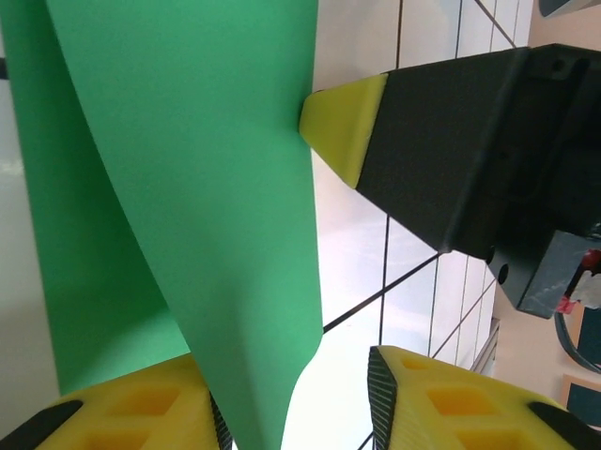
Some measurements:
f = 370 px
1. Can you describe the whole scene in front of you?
A green sheet that looks folded over takes up much of the left side of my view, above a white surface crossed by dark lines. A black device with a yellow tip reaches in from the right and appears to touch or nearly touch the sheet's edge. Two yellow and black gripper fingers show along the bottom of the image.
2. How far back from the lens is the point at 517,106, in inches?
4.1 inches
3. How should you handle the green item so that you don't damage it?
Pinch it lightly by an edge, without creasing it.
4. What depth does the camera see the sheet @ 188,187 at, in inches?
4.1 inches
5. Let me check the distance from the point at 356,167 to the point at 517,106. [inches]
1.9 inches
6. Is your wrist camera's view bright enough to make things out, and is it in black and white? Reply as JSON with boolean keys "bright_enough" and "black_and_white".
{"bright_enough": true, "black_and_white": false}
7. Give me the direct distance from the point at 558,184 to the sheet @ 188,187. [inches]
4.0 inches
